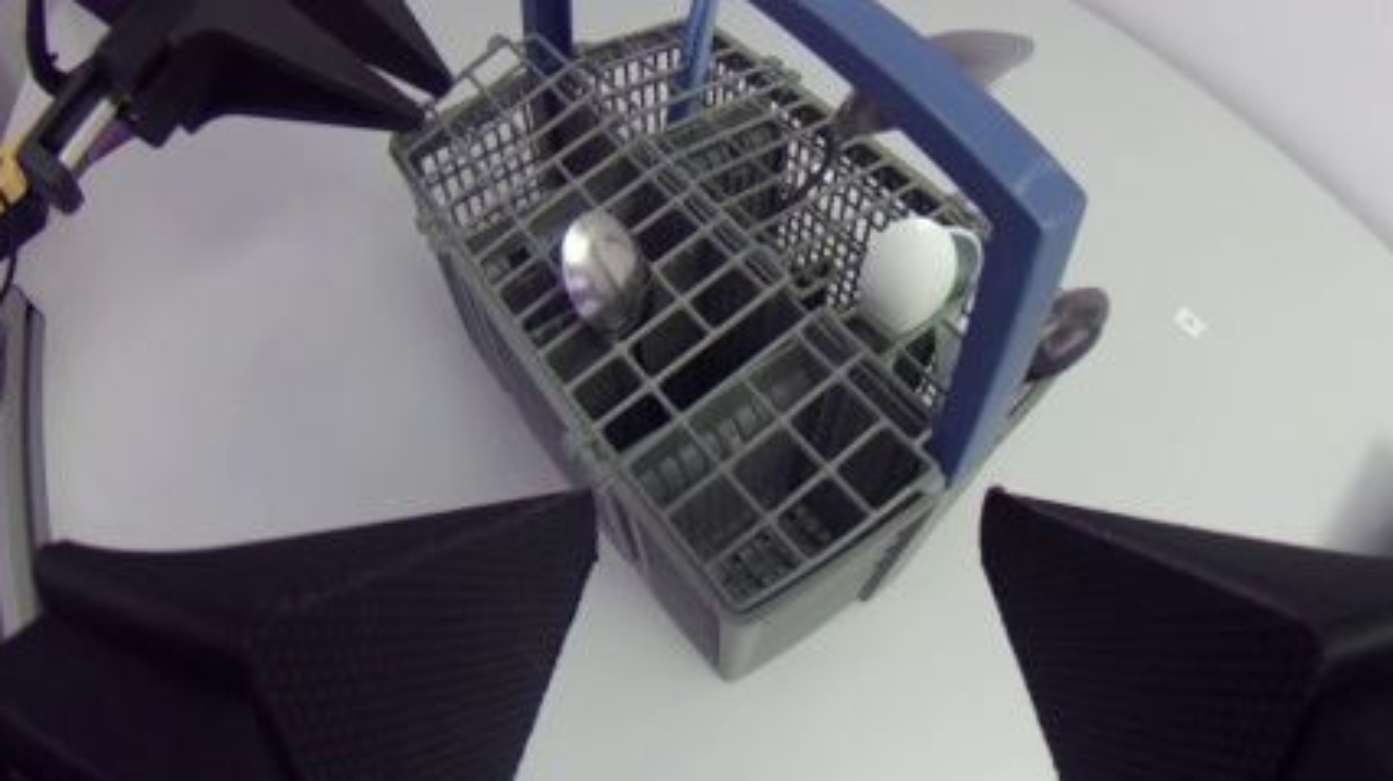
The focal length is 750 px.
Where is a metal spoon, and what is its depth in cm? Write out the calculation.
Location: (600, 263)
Edge pixels: (576, 217), (630, 325)
Size in the image = sqrt((630 - 576)**2 + (325 - 217)**2) = 121 px
True size ~ 3.3 cm
Depth = focal length * true size / size in the image = 750 * 3.3 / 121 = 20.5 cm
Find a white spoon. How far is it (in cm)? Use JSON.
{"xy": [910, 272], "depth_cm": 20.3}
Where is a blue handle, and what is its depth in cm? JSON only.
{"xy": [861, 44], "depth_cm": 13.6}
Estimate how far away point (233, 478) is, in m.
0.27
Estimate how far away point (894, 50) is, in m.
0.14
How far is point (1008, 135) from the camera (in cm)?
12.9
